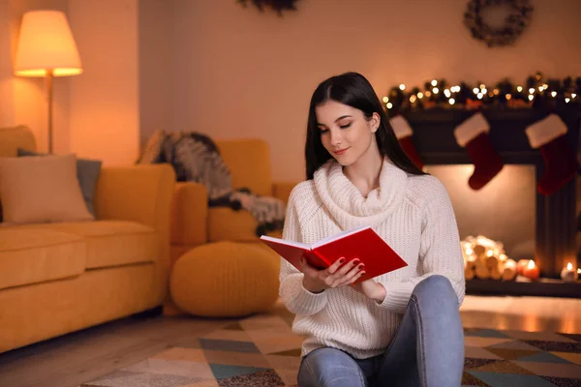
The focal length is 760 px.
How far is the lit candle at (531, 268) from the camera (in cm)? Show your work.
Endpoints: (532, 259), (532, 280)
Physical span: about 11.4 cm
Apparent span = 280 - 259 = 21 px
Distance from the camera = focal length * physical span / apparent span = 760 * 11.4 / 21 = 412.6 cm
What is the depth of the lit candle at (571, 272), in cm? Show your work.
Endpoints: (560, 272), (580, 272)
Physical span: about 11.1 cm
Apparent span = 580 - 560 = 20 px
Distance from the camera = focal length * physical span / apparent span = 760 * 11.1 / 20 = 421.8 cm
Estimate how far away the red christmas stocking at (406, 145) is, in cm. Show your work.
Endpoints: (396, 115), (421, 169)
Physical span: about 35.5 cm
Apparent span = sqrt((421 - 396)^2 + (169 - 115)^2) = 60 px
Distance from the camera = focal length * physical span / apparent span = 760 * 35.5 / 60 = 449.7 cm
